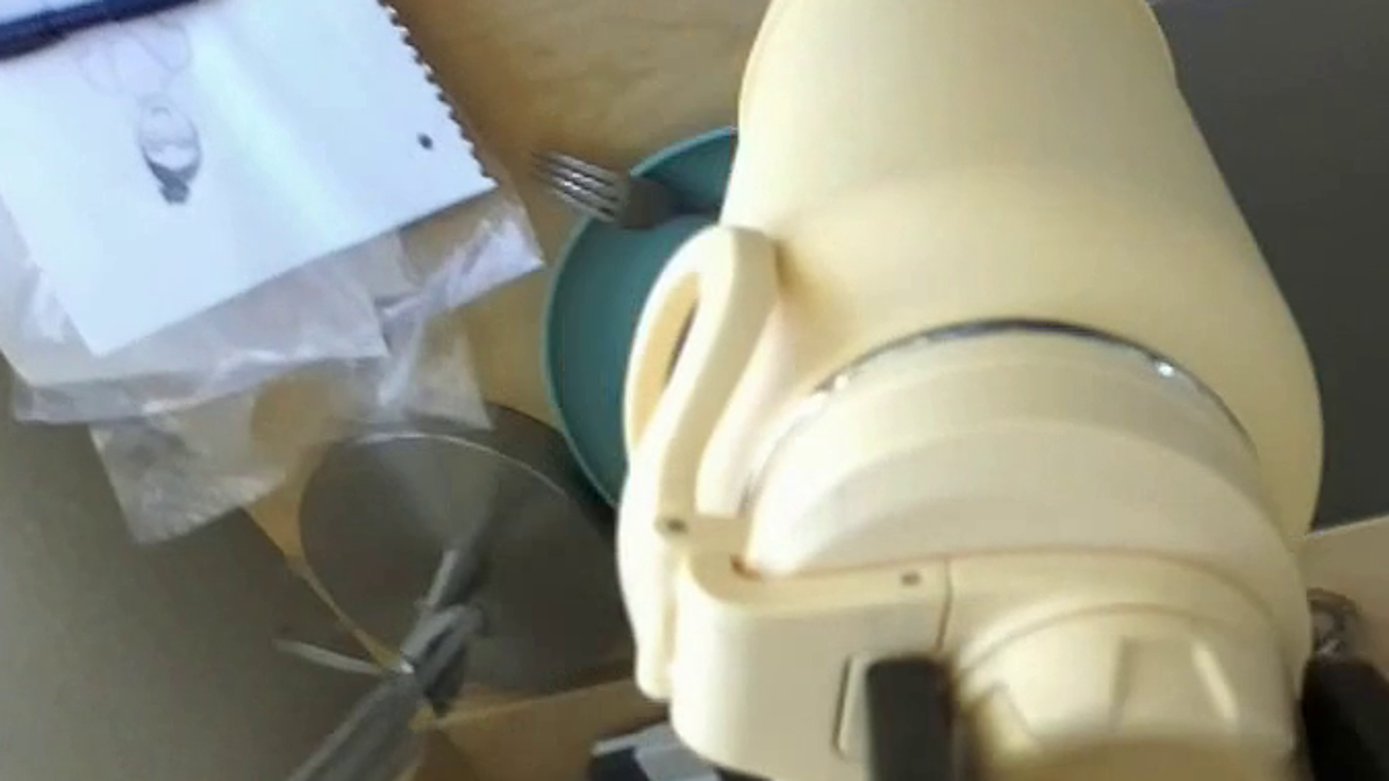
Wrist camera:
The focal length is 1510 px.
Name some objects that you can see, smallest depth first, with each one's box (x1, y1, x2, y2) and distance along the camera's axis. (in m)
- metal fork: [536, 150, 678, 229]; 0.617 m
- teal plate: [544, 128, 736, 505]; 0.647 m
- clear plastic bag: [89, 303, 488, 542]; 0.762 m

